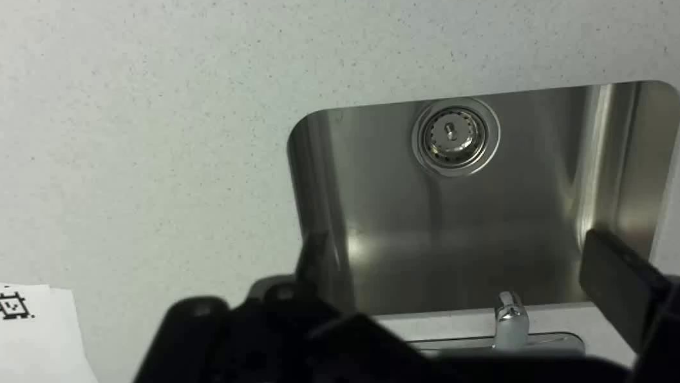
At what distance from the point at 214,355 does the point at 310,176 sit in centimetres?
51.9

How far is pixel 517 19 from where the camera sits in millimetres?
392

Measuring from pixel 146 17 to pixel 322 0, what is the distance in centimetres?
15.3

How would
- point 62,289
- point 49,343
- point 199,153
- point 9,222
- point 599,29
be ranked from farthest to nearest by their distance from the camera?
point 49,343 > point 62,289 > point 9,222 > point 199,153 > point 599,29

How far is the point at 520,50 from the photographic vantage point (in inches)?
15.94

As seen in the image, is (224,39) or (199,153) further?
(199,153)

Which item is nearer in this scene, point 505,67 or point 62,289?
point 505,67

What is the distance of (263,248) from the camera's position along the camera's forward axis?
53.0cm

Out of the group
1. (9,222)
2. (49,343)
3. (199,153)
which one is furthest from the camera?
(49,343)

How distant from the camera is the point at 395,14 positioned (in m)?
0.397

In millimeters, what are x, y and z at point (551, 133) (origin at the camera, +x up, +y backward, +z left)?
(75, -600, -274)

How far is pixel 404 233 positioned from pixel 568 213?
0.230 m

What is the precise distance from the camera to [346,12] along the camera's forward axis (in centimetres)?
39.9

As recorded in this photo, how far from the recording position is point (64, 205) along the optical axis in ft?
1.693

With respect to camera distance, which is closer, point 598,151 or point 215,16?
point 215,16

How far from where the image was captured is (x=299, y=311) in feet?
0.362

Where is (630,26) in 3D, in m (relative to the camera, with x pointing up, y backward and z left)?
(0.141, -0.390, -0.247)

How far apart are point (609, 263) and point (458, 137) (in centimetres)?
50.9

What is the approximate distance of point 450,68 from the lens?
16.38 inches

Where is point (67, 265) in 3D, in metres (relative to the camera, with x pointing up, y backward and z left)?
(-0.084, -0.557, 0.311)

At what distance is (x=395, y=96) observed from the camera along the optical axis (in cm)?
43.1

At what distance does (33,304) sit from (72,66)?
0.316m

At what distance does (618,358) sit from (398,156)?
14.92 inches
